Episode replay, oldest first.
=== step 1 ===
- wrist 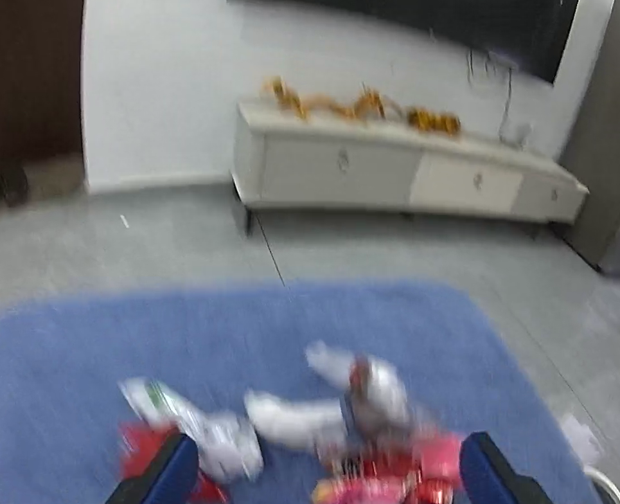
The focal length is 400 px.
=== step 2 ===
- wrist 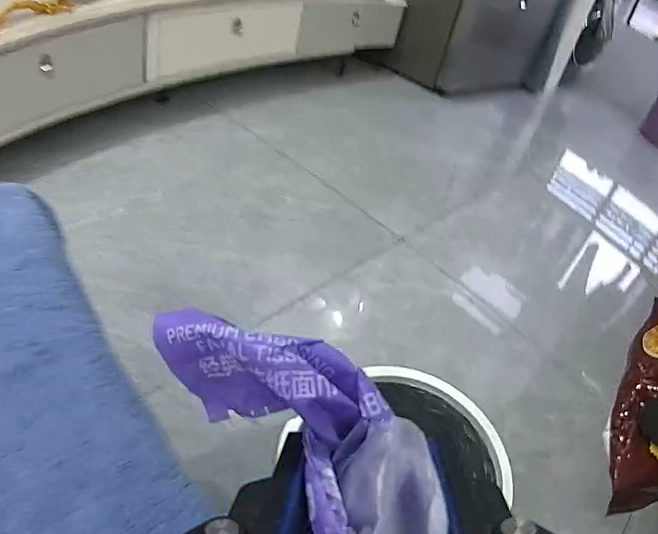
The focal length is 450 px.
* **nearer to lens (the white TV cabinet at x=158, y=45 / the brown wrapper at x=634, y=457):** the brown wrapper
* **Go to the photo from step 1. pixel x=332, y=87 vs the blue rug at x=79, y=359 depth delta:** 3.9 ft
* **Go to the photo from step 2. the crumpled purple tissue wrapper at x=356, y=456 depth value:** 0.3 ft
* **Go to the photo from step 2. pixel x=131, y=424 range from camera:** 0.7 ft
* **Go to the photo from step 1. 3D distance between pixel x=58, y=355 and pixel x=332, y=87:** 4.7 ft
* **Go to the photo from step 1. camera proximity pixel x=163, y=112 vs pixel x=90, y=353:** pixel x=90, y=353
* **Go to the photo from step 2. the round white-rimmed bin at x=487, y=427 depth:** 1.5 ft
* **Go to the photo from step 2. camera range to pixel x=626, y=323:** 3.5 ft
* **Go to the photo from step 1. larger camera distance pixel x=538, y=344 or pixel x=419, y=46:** pixel x=419, y=46
